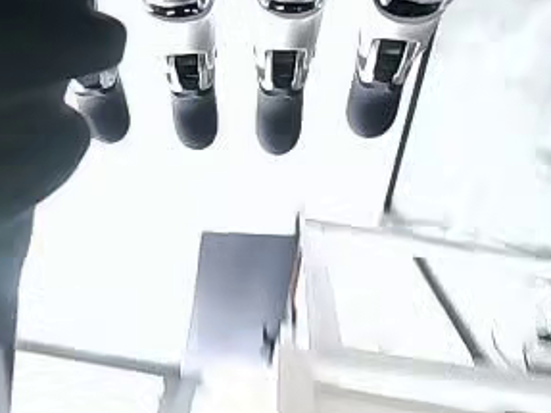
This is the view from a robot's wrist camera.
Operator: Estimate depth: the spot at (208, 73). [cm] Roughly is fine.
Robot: 16 cm
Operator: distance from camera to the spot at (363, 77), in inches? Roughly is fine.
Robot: 7 in
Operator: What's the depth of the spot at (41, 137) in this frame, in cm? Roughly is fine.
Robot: 6 cm
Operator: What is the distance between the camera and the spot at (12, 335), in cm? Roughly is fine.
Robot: 7 cm
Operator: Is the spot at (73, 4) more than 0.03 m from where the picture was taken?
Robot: yes
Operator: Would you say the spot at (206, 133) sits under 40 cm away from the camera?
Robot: yes
